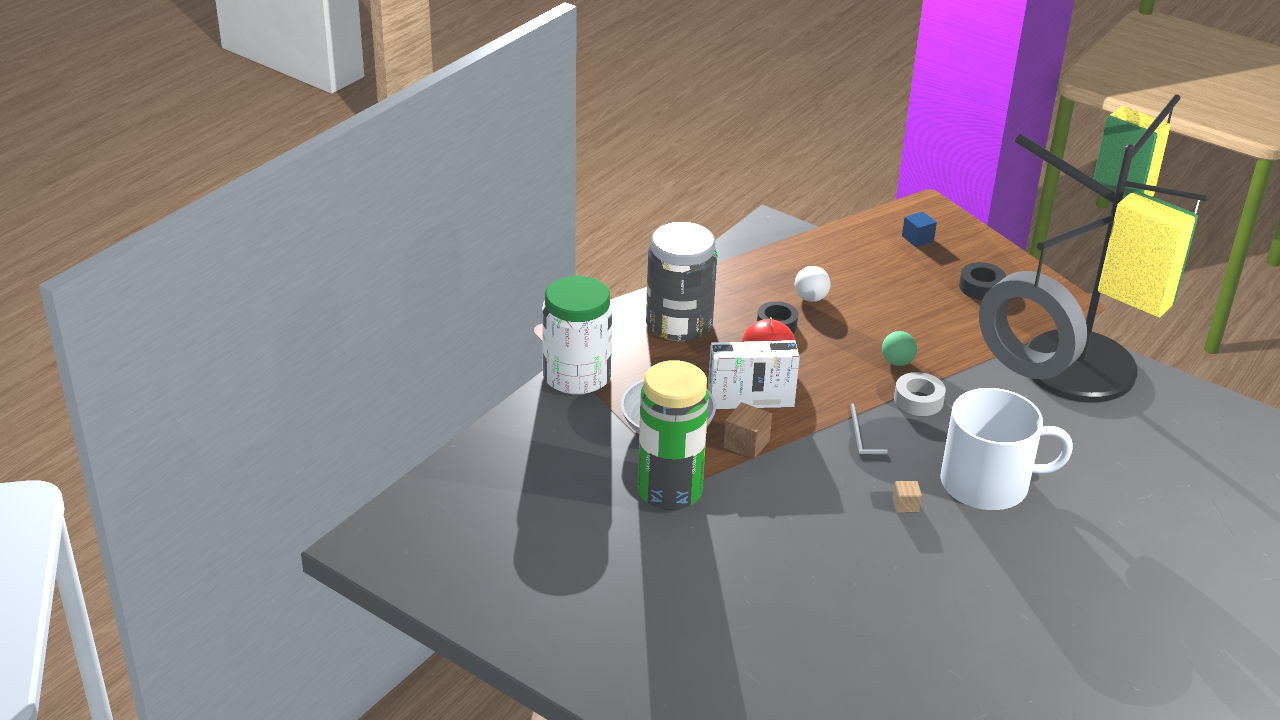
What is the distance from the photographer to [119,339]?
5.888 ft

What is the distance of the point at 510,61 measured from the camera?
217.5cm

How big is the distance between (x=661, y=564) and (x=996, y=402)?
0.399 metres

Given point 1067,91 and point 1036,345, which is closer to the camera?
point 1036,345

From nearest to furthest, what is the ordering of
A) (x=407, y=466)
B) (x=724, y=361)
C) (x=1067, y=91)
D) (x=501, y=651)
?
(x=501, y=651)
(x=724, y=361)
(x=407, y=466)
(x=1067, y=91)

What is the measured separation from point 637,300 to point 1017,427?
493 mm

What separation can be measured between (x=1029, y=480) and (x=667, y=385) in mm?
401

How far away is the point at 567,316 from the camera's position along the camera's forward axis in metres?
1.805

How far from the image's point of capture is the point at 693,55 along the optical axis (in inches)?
166.14

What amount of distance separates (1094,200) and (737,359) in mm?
2127

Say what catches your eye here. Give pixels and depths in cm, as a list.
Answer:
- jar (577, 335): 181.5 cm
- sponge (1126, 134): 181.9 cm

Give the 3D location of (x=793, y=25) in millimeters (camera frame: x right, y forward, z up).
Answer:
(398, 4371, 868)

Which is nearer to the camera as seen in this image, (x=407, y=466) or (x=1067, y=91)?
(x=407, y=466)

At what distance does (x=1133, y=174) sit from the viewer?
6.020ft

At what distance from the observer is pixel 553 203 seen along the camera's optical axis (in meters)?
2.386

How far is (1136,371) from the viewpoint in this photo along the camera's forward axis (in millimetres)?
1913

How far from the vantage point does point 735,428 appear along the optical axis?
1781mm

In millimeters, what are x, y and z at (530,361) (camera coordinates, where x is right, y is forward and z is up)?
(-162, 2499, -2)
